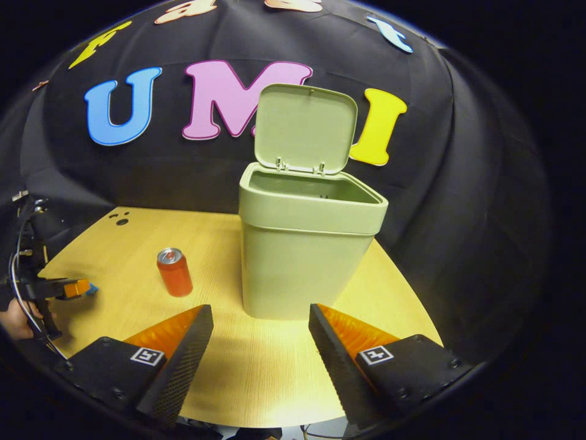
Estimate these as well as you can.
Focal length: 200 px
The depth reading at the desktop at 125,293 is 30.1 cm.
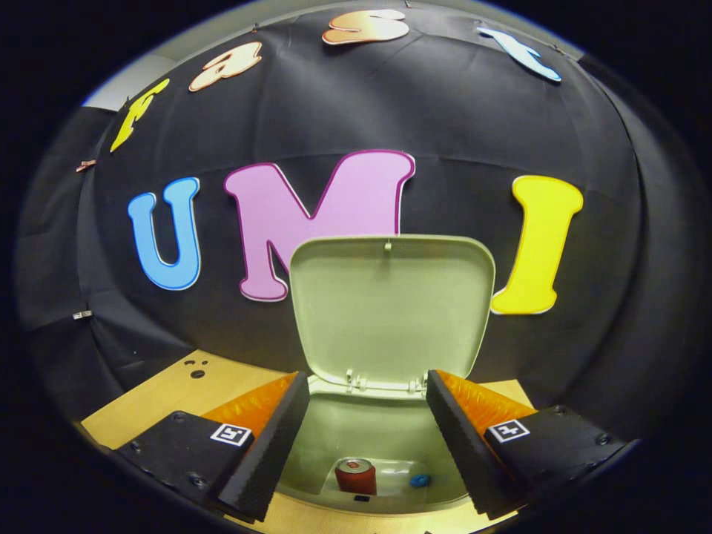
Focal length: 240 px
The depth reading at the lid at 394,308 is 21.8 cm.
